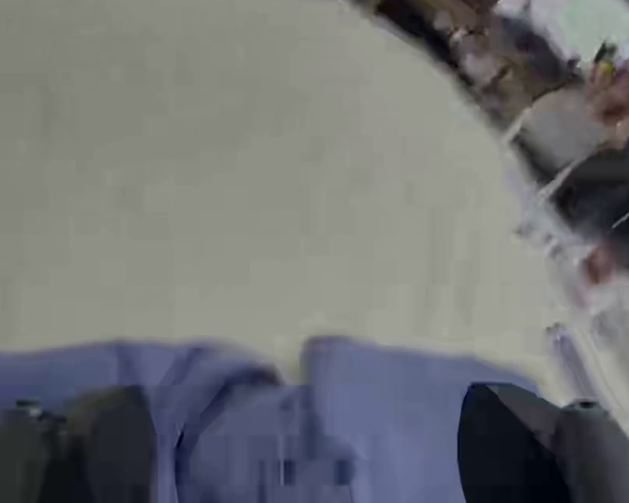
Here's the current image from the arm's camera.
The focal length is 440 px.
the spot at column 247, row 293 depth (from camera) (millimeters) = 256
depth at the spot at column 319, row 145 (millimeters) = 426
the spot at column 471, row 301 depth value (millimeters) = 439
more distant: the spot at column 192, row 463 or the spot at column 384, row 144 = spot at column 384, row 144
